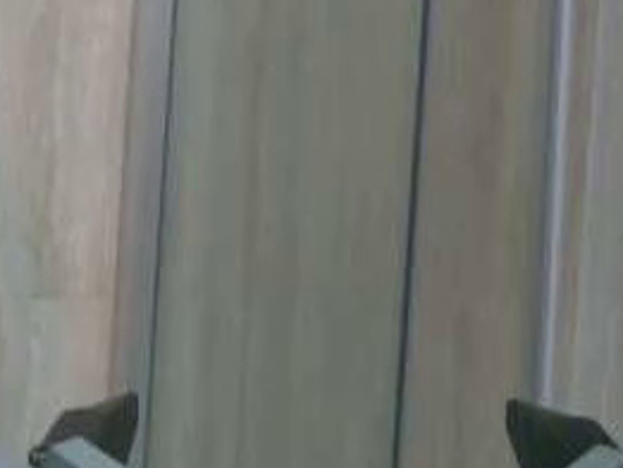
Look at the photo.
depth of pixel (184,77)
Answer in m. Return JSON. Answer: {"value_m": 0.799}
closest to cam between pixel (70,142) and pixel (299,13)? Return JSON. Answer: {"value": "pixel (299,13)"}
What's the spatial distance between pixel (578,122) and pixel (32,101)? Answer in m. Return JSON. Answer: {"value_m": 0.884}
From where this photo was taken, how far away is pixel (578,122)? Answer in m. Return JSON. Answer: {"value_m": 1.286}
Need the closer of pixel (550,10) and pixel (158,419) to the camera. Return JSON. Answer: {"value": "pixel (550,10)"}
